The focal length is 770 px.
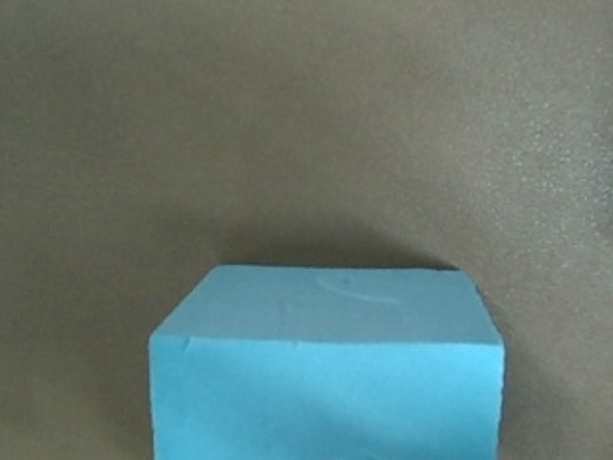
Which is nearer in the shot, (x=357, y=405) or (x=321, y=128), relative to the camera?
(x=357, y=405)

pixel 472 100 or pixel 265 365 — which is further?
pixel 472 100

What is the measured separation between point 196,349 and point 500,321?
0.280 ft

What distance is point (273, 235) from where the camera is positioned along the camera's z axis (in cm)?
18.5

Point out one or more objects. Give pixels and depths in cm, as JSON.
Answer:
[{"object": "blue block", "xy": [323, 459], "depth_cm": 12.9}]

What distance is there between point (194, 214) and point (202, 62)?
1.39 inches

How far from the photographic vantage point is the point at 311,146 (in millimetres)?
180

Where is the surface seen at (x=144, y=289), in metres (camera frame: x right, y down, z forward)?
(-0.039, 0.015, 0.189)

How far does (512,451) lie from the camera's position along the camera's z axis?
0.189m

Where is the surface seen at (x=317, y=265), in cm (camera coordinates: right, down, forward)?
(0.3, 0.9, 18.5)

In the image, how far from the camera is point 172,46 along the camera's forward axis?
0.588 ft

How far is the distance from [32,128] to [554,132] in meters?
0.122

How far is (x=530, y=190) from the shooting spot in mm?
178

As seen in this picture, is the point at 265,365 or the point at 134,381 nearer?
the point at 265,365

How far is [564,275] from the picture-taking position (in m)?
0.181

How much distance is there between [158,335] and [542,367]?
0.100m

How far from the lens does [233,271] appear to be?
0.585ft

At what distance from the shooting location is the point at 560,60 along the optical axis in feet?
0.567
